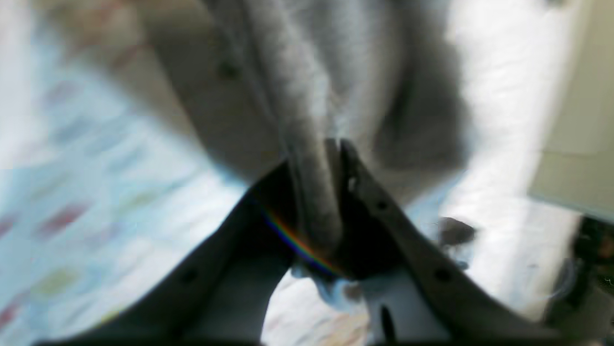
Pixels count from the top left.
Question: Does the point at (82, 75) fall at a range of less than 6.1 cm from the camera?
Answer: nope

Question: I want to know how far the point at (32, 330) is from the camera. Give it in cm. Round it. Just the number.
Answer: 14

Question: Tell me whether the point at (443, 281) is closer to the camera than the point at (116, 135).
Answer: yep

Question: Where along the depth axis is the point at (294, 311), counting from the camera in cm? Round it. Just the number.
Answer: 25

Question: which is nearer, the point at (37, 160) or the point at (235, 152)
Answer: point at (37, 160)

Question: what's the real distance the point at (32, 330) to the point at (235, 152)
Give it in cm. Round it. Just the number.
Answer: 13

